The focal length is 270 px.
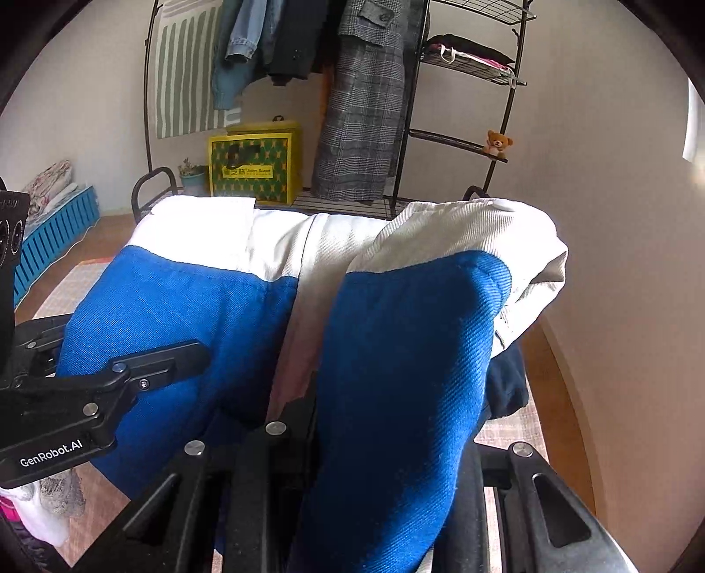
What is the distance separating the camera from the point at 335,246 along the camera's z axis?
154 mm

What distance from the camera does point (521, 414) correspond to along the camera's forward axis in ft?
1.090

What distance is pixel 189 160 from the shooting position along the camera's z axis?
0.910 meters

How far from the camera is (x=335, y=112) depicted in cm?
59.3

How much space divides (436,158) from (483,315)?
1300mm

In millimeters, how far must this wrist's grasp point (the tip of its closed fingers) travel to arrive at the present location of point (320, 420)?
46

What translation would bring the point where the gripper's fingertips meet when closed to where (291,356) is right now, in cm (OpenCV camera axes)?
(-3.6, -0.9, 1.4)

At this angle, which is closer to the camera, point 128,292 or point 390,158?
point 128,292

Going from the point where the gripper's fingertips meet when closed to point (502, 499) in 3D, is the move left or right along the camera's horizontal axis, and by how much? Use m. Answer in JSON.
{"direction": "right", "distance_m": 0.041}

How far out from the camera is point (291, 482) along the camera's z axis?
2.47 inches

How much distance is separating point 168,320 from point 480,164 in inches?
54.45

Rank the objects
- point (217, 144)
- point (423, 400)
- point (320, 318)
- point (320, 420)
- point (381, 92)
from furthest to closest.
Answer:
1. point (217, 144)
2. point (381, 92)
3. point (320, 318)
4. point (320, 420)
5. point (423, 400)

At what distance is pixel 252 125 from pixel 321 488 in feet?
3.496

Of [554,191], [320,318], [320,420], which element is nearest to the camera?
[320,420]

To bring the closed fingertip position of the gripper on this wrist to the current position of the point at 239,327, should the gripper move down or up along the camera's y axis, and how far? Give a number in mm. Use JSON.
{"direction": "up", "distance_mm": 25}

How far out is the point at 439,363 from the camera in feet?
0.217

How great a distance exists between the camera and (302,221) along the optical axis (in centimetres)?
16.2

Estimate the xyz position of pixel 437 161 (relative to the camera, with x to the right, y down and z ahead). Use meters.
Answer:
(0.389, -0.687, 1.116)

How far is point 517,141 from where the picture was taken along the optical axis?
3.430ft

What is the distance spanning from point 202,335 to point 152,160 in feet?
4.404

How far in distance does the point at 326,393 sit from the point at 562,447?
915 mm

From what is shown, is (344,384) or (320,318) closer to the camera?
(344,384)

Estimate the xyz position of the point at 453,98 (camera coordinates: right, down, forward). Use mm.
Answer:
(455, -964, 926)

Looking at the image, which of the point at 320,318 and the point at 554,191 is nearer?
the point at 320,318

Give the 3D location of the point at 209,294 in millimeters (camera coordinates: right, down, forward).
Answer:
(-80, -7, 134)

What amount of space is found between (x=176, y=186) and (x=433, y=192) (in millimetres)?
1315

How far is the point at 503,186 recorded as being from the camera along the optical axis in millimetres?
1235
